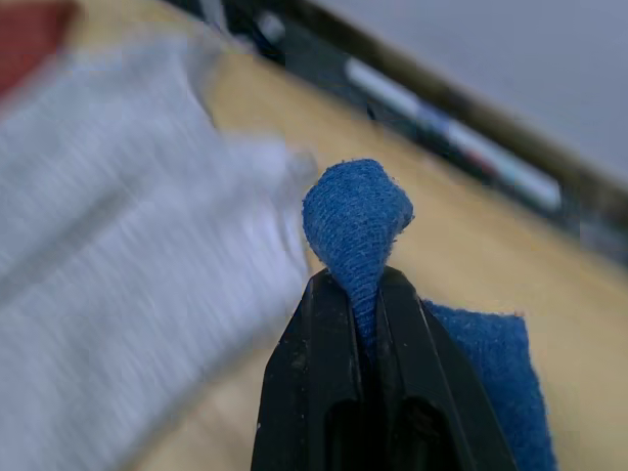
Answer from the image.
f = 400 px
Straight-line distance, the spot at pixel (220, 367) to the blue sock at (359, 219)?
A. 5 centimeters
B. 8 centimeters
B
What's the depth to the blue sock at (359, 219)?
A. 8 centimeters
B. 13 centimeters
C. 3 centimeters
D. 5 centimeters
A
Checking: how far is the spot at pixel (220, 367) from my camera right now?
A. 52 centimeters
B. 14 centimeters
C. 27 centimeters
D. 7 centimeters
B
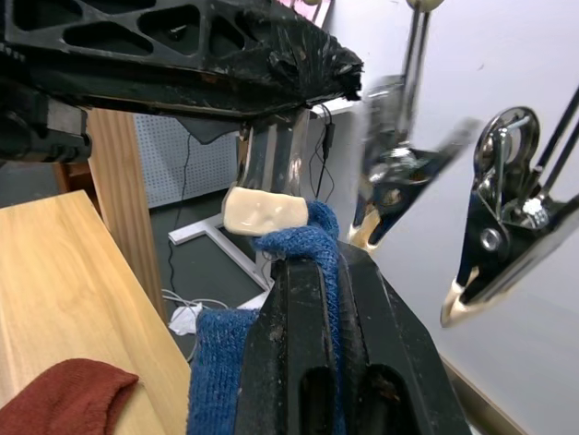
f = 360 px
Straight-line distance, the held blue sock at (301, 250) to the spot at pixel (5, 247)?
A. 21 centimeters
B. 39 centimeters
B
What's the depth to the held blue sock at (301, 250)?
A. 32 centimeters
B. 9 centimeters
C. 17 centimeters
B
Checking: how far is the spot at pixel (278, 75) from my camera right now?
A. 4 centimeters
B. 12 centimeters
C. 5 centimeters
D. 8 centimeters
D
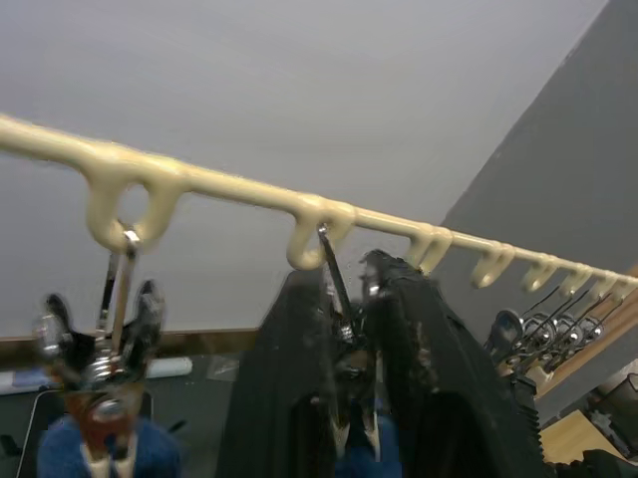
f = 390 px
Straight-line distance, the spot at pixel (100, 173) to the spot at pixel (183, 29)?
A. 58 centimeters
B. 101 centimeters
A
What's the depth to the spot at pixel (62, 32)?
A. 100 centimeters
B. 52 centimeters
C. 194 centimeters
D. 27 centimeters
B
Checking: how far is the spot at pixel (307, 27) from my camera right now?
A. 14 centimeters
B. 38 centimeters
C. 63 centimeters
D. 23 centimeters
C
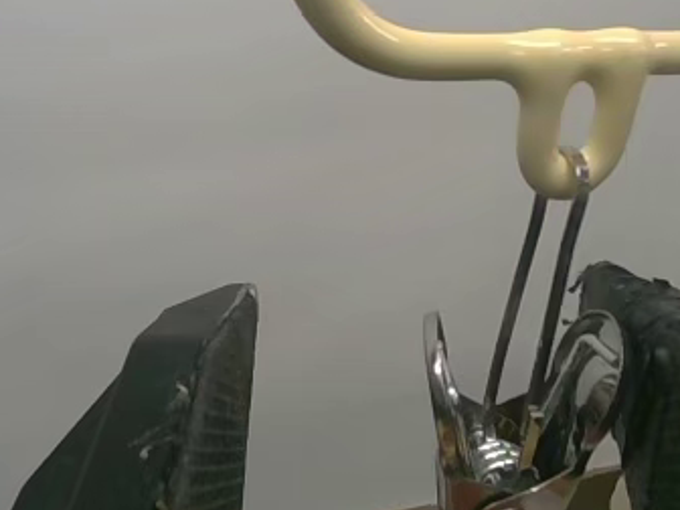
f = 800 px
Straight-line distance, the spot at pixel (668, 294) to the spot at pixel (156, 383)?
A. 6 centimeters
B. 22 centimeters
C. 11 centimeters
D. 44 centimeters
A
What's the depth to the spot at pixel (134, 397)?
A. 22 centimeters
B. 7 centimeters
C. 4 centimeters
D. 13 centimeters
B
Checking: how far is the spot at pixel (559, 53) from my camera right now?
A. 13 centimeters
B. 2 centimeters
C. 6 centimeters
D. 3 centimeters
A
